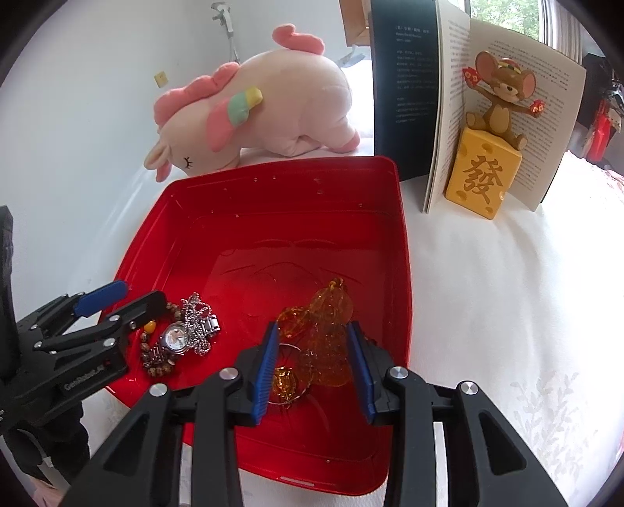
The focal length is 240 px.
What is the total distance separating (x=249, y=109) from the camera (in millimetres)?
227

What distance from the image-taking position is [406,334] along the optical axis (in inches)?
4.26

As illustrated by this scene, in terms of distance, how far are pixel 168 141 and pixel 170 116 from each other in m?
0.040

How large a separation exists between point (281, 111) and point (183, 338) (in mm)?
266

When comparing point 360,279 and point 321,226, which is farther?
point 321,226

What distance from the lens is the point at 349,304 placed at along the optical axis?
0.566ft

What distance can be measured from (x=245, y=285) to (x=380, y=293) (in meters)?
0.126

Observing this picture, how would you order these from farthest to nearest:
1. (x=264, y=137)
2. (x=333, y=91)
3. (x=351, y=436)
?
(x=264, y=137) → (x=333, y=91) → (x=351, y=436)

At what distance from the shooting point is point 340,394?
151 millimetres

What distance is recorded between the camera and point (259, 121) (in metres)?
0.254

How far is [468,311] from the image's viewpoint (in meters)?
0.163

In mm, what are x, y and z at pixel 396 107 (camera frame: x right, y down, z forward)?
(77, -136, 182)

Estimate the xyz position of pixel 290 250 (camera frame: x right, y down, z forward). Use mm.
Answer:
(-21, -3, 235)

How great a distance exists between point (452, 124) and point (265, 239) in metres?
0.219

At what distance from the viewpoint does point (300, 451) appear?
13.1 centimetres

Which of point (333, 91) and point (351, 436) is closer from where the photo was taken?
point (351, 436)

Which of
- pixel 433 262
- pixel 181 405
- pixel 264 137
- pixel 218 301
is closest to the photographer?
pixel 181 405

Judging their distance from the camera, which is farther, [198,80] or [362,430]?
[198,80]

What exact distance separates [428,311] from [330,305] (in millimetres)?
80

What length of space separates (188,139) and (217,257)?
0.159 metres

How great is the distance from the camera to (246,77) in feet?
0.753

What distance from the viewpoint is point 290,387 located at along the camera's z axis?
156mm

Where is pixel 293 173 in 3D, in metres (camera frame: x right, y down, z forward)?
(-0.017, -0.076, 0.218)
